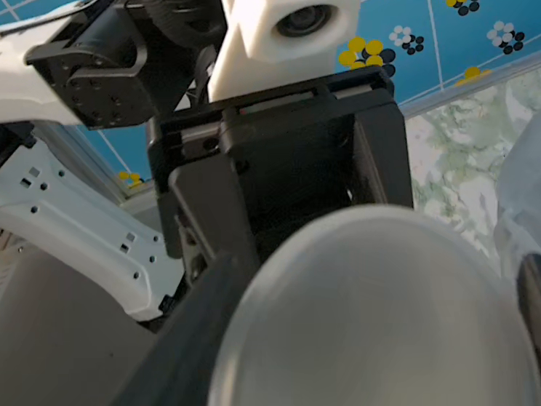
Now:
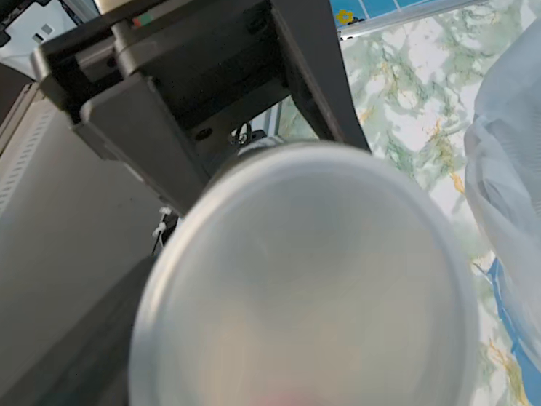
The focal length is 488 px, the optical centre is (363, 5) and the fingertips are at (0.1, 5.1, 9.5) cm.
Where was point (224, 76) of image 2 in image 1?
[285, 192]
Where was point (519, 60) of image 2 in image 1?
[533, 149]
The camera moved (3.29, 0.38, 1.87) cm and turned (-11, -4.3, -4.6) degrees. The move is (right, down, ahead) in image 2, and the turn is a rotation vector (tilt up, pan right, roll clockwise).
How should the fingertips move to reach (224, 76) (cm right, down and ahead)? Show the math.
Same point in image 1: (285, 192)
Lens distortion: small
With the camera's turn undone = (285, 192) rotated by (11, 4.3, 4.6) degrees = (315, 85)
Disparity in x = 315 - 224 = 91 px
Pixels from centre = 315 - 363 = -48 px
Depth = (focal length · move right - pixels from centre · move ahead) / disparity = (488 · 3.29 - (-48) · 1.87) / 91 = (1605.52 - (-89.76)) / 91 = 1695.28 / 91 = 18.6 cm
Right of the camera ≈ -5.4 cm
Down from the camera ≈ 2.5 cm
Offset = (right, down, depth) - fingertips = (-5.4, 2.5, 18.6) - (0.1, 5.1, 9.5) = (-5.5, -2.6, 9.1) cm
Would the fingertips close on that exact spot? no
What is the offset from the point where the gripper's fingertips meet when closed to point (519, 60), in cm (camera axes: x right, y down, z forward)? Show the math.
Same point in image 1: (533, 149)
Lens distortion: small
With the camera's turn undone = (533, 149) rotated by (11, 4.3, 4.6) degrees = (559, 68)
Disparity in x = 559 - 519 = 40 px
Pixels from centre = 559 - 363 = 196 px
Depth = (focal length · move right - pixels from centre · move ahead) / disparity = (488 · 3.29 - 196 · 1.87) / 40 = (1605.52 - 366.52) / 40 = 1239 / 40 = 31.0 cm
Right of the camera ≈ 9.8 cm
Down from the camera ≈ 3.3 cm
Offset = (right, down, depth) - fingertips = (9.8, 3.3, 31.0) - (0.1, 5.1, 9.5) = (9.7, -1.8, 21.5) cm
Would the fingertips close on that exact spot? no
